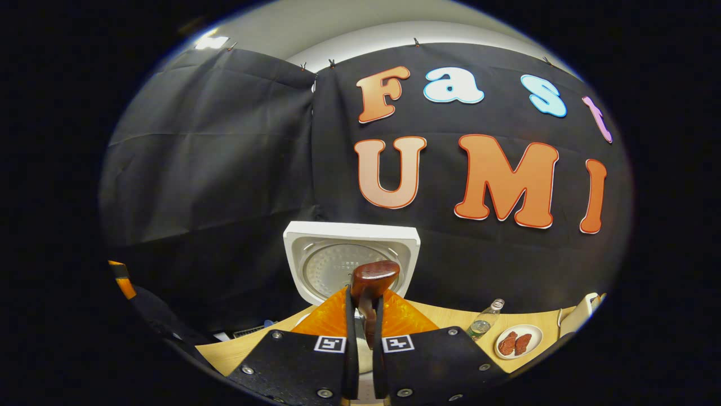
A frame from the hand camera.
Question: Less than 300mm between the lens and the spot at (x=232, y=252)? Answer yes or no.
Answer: no

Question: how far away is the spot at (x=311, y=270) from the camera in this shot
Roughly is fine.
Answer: 307mm

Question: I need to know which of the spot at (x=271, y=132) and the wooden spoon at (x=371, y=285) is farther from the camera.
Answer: the spot at (x=271, y=132)

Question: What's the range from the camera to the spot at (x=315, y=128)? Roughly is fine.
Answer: 873mm

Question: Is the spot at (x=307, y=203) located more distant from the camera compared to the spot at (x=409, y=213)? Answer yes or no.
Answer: yes

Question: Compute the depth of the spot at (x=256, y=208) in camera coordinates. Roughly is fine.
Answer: 644mm

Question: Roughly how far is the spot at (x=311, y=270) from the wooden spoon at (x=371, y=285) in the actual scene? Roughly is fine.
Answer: 241mm

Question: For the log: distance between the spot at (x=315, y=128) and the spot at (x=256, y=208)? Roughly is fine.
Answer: 561mm

